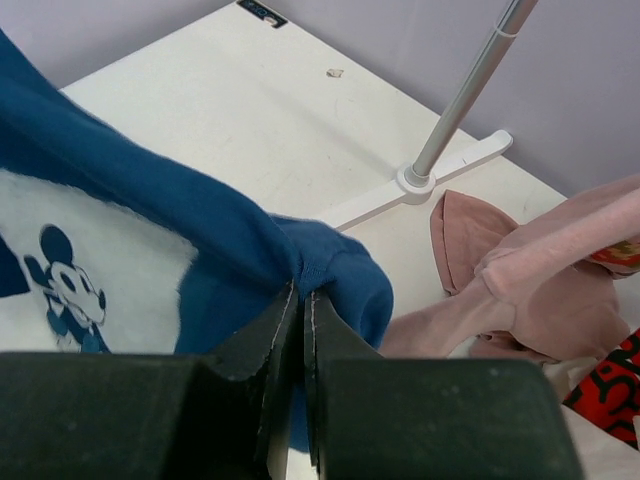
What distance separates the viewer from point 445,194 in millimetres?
542

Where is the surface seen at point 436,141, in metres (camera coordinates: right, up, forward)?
(0.138, 0.124, 0.463)

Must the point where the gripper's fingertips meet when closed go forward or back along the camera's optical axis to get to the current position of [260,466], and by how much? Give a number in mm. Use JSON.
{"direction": "back", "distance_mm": 86}

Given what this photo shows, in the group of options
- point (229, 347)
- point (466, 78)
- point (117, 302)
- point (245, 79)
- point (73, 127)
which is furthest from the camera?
point (245, 79)

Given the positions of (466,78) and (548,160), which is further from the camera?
(548,160)

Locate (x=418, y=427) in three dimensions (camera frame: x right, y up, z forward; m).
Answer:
(0.008, -0.014, 0.031)

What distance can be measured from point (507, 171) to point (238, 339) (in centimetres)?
60.4

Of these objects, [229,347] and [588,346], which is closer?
[229,347]

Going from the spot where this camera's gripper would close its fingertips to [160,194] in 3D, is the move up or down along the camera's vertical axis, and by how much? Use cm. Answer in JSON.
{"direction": "up", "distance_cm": 3.7}

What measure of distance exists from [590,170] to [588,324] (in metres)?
0.25

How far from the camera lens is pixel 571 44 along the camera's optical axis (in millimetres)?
471

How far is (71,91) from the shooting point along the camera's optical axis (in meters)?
0.60

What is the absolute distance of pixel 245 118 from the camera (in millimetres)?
601

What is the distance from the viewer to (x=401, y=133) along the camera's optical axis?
61.4cm

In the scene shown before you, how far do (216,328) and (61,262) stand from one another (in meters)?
0.12

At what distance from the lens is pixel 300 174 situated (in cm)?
55.8

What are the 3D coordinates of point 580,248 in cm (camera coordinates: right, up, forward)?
(13.4, -0.1, 19.9)

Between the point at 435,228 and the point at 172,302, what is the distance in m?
0.41

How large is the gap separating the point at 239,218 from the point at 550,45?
1.701 feet

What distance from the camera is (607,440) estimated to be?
0.27m

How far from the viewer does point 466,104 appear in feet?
1.33

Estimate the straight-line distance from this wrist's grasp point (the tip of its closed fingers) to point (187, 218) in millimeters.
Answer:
55

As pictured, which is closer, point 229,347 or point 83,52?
point 229,347

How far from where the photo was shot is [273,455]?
0.237 feet

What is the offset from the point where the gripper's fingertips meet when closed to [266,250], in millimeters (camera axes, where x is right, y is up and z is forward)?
(-15, 15, 6)

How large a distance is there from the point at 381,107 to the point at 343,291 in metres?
0.57

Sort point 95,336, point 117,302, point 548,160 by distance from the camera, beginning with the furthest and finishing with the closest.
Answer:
point 548,160 > point 95,336 > point 117,302
